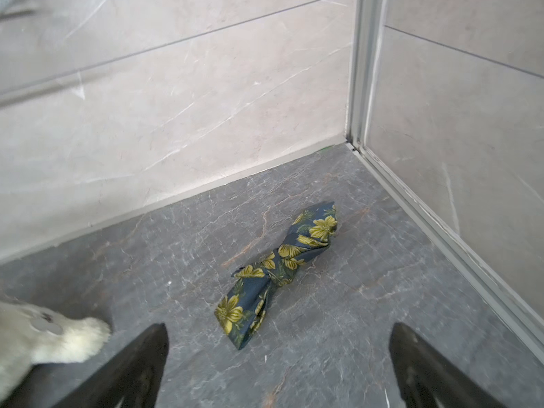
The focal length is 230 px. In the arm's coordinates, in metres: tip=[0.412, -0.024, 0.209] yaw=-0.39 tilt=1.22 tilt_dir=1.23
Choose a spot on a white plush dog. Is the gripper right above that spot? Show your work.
White plush dog: pixel (16, 337)
Going straight down, the gripper lands at: (310, 393)
Offset right in the picture ≈ -0.285 m
Offset up in the picture ≈ 0.035 m
Picture right, in the arm's axes = (cos(yaw), sin(yaw)) = (cos(-0.39), sin(-0.39)) = (0.925, -0.380)
Picture up, in the arm's axes = (-sin(yaw), cos(yaw)) = (0.380, 0.925)
Move = offset right × picture right + offset up × picture up = -0.285 × (0.925, -0.380) + 0.035 × (0.380, 0.925) = (-0.250, 0.141) m
Goal = tip + move = (0.412, -0.024) + (-0.250, 0.141) = (0.162, 0.117) m
Distance to move = √((-0.250)² + 0.141²) = 0.287 m
Lined up (within 0.02 m)? 0.287 ≥ 0.02, so no
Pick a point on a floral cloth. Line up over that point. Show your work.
Floral cloth: pixel (242, 307)
Going straight down, the gripper lands at: (310, 393)
Offset right in the picture ≈ -0.071 m
Offset up in the picture ≈ 0.072 m
Picture right, in the arm's axes = (cos(yaw), sin(yaw)) = (cos(-0.39), sin(-0.39)) = (0.925, -0.380)
Picture up, in the arm's axes = (-sin(yaw), cos(yaw)) = (0.380, 0.925)
Move = offset right × picture right + offset up × picture up = -0.071 × (0.925, -0.380) + 0.072 × (0.380, 0.925) = (-0.038, 0.094) m
Goal = tip + move = (0.412, -0.024) + (-0.038, 0.094) = (0.374, 0.070) m
Distance to move = √((-0.038)² + 0.094²) = 0.101 m
Already lined up (within 0.02 m)? 0.101 ≥ 0.02, so no
